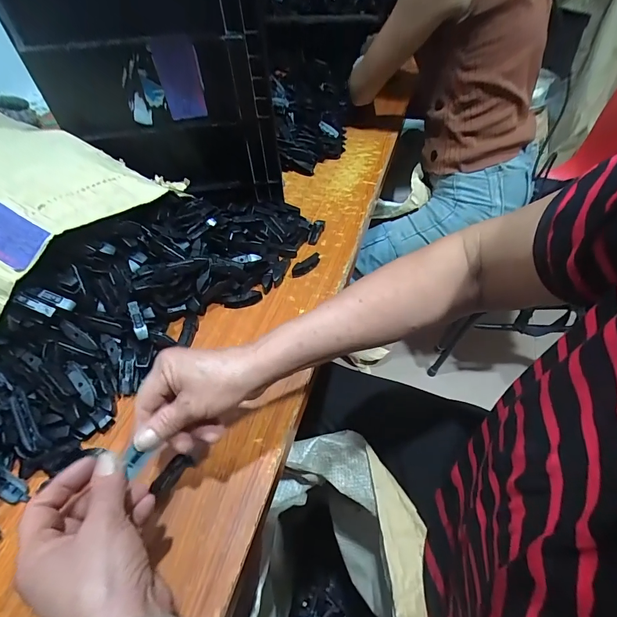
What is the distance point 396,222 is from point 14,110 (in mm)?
967

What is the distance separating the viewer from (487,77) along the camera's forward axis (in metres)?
0.627

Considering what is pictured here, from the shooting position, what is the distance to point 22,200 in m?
0.424

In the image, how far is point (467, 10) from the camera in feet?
1.865

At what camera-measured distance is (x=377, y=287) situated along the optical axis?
339 mm

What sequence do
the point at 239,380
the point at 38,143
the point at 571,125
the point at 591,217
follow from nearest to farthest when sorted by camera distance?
the point at 591,217, the point at 239,380, the point at 38,143, the point at 571,125

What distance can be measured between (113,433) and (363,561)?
378mm

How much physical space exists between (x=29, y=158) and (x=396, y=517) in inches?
24.00

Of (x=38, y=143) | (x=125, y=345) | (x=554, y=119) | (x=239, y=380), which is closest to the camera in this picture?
(x=239, y=380)

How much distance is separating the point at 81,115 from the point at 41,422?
413 millimetres

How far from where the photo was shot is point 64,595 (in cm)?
21.2

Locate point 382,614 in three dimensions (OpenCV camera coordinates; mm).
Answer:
(93, 386, 467)

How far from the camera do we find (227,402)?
0.304 meters

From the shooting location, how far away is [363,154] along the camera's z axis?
2.445 ft

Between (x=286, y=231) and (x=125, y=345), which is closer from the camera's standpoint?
(x=125, y=345)

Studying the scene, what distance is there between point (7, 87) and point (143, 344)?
0.862m

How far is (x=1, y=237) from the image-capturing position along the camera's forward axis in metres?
0.406

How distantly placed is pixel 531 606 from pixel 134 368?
0.405 meters

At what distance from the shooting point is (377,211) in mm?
798

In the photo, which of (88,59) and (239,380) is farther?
(88,59)

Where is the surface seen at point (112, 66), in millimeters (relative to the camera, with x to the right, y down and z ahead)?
(-253, -312, 477)

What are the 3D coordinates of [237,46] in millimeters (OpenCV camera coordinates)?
(-89, -329, 465)
